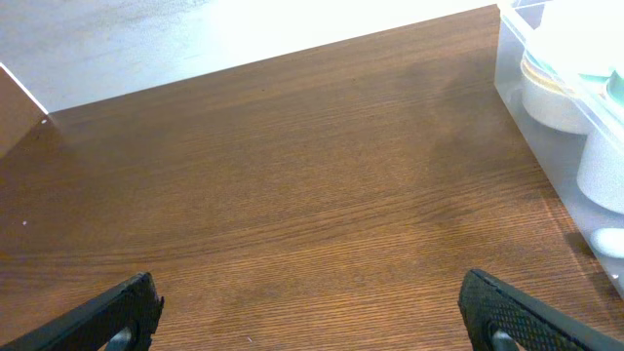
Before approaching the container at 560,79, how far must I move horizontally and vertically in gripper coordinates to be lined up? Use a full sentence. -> The alignment correction needed for the container at 560,79 in the end effector's frame is 17.3 centimetres right and 3.7 centimetres up.
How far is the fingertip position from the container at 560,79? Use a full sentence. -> The container at 560,79 sits 23.7 centimetres from the gripper's fingertips.
